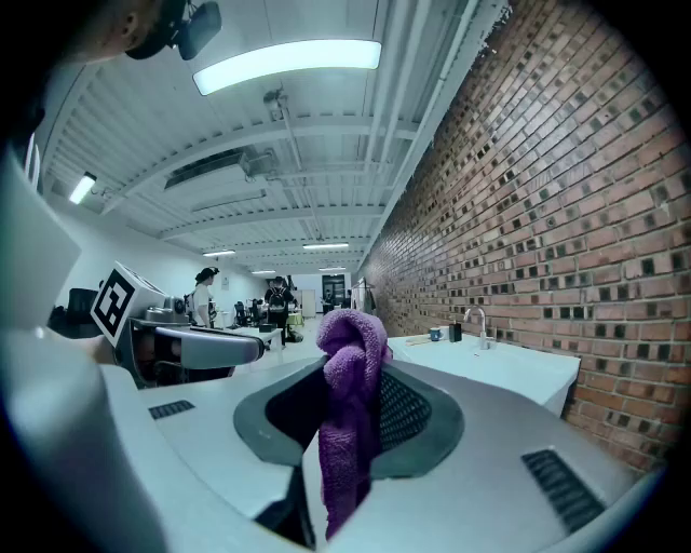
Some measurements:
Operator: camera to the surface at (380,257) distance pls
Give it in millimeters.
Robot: 3327 mm
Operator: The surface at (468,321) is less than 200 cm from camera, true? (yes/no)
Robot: Yes
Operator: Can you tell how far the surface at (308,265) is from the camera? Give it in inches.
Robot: 184.9 in
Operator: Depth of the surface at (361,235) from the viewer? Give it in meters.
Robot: 4.389 m
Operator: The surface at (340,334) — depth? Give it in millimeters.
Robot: 101 mm
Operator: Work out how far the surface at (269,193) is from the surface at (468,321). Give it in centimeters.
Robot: 316.2 cm
